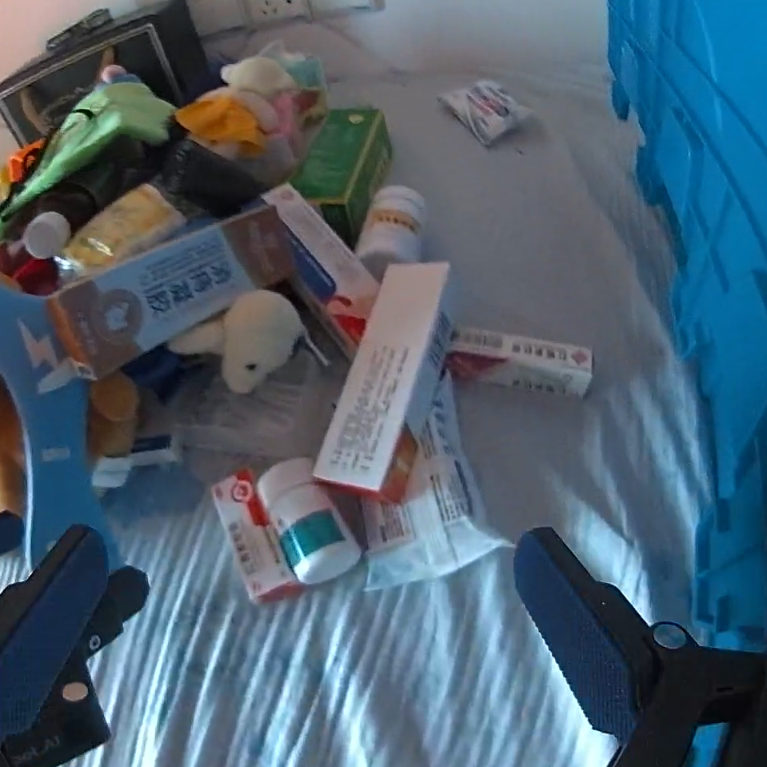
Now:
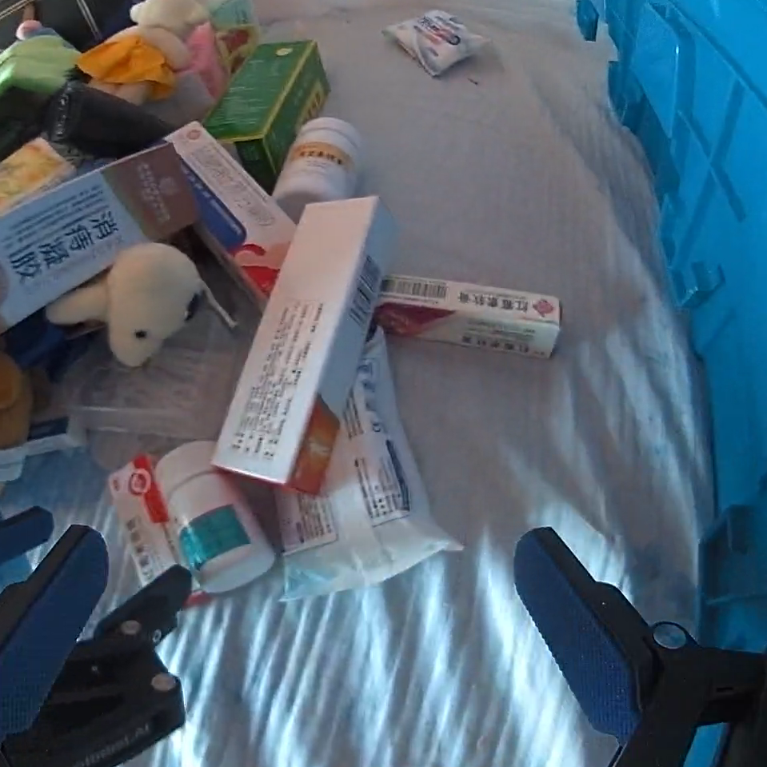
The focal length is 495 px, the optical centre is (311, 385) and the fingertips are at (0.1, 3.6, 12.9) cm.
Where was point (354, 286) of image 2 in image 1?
[432, 336]
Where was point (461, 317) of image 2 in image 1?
[513, 364]
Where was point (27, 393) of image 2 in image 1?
[135, 411]
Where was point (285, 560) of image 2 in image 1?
[369, 556]
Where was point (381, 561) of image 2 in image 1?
[448, 557]
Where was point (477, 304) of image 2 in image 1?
[526, 353]
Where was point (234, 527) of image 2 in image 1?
[329, 528]
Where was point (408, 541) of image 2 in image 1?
[471, 541]
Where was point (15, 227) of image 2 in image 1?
[150, 268]
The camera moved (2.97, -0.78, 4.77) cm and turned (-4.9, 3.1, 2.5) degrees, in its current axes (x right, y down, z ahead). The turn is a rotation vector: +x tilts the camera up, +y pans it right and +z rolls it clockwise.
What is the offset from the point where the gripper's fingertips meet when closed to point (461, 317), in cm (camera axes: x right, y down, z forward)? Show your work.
Same point in image 1: (513, 364)
Lens distortion: too large to triangulate
Depth ≈ 21.8 cm
Right of the camera ≈ 6.9 cm
Down from the camera ≈ -3.1 cm
From the fingertips = (right, down, depth) - fingertips = (6.9, -3.1, 21.8) - (0.1, 3.6, 12.9) = (6.8, -6.7, 8.9) cm
Between the fingers? no
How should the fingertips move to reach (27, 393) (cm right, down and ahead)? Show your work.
Same point in image 1: (135, 411)
Lens distortion: too large to triangulate
Depth ≈ 21.4 cm
Right of the camera ≈ -13.9 cm
Down from the camera ≈ 0.4 cm
From the fingertips = (right, down, depth) - fingertips = (-13.9, 0.4, 21.4) - (0.1, 3.6, 12.9) = (-14.0, -3.2, 8.5) cm
Between the fingers? no
